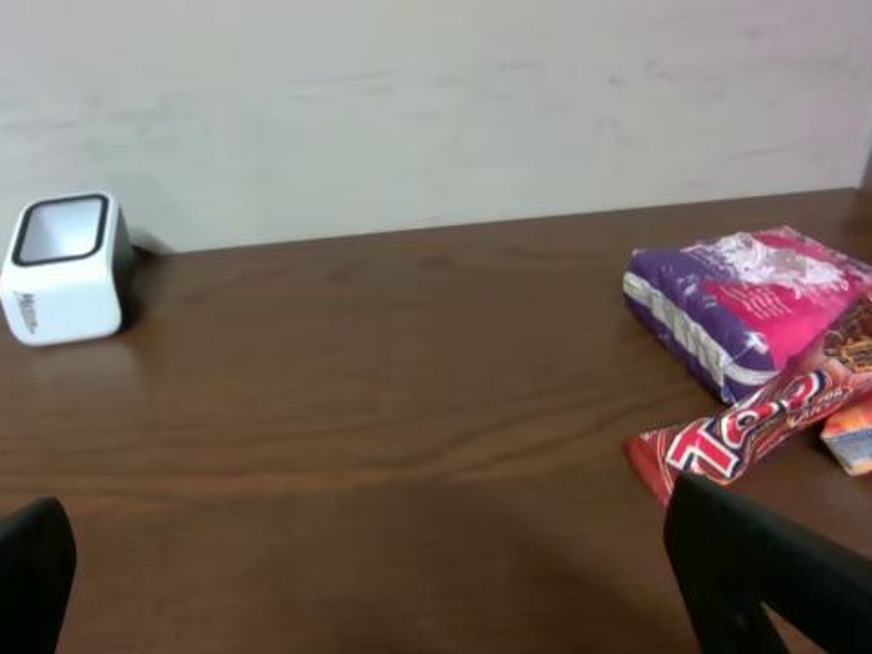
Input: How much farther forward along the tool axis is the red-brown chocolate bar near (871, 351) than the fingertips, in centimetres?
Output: Something like 19.5 centimeters.
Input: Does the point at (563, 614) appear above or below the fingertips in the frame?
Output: The point at (563, 614) appears below the fingertips in the frame.
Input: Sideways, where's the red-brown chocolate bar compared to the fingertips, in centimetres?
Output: About 26.2 centimeters right.
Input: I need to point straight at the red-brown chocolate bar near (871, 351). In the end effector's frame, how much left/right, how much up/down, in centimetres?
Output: Move the gripper 26.2 centimeters right and 6.5 centimeters down.
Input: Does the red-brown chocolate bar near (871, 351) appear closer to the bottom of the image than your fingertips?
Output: No.
